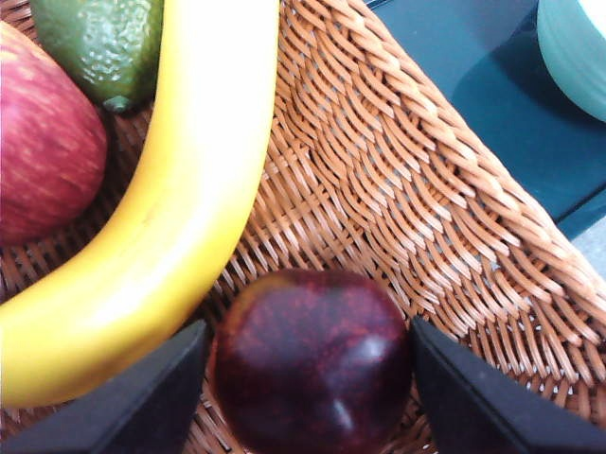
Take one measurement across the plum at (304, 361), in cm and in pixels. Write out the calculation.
Physical size ~ 5.4 cm
Endpoints: (211, 361), (411, 361)
Size in pixels = 411 - 211 = 200 px
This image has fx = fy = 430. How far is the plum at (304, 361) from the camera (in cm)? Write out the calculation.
Distance = focal length * physical size / size in pixels = 430 * 5.4 / 200 = 11.6 cm
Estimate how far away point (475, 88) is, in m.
0.222
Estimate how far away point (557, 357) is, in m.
0.138
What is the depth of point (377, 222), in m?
0.179
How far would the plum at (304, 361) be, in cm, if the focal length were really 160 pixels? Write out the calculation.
Distance = focal length * physical size / size in pixels = 160 * 5.4 / 200 = 4.3 cm
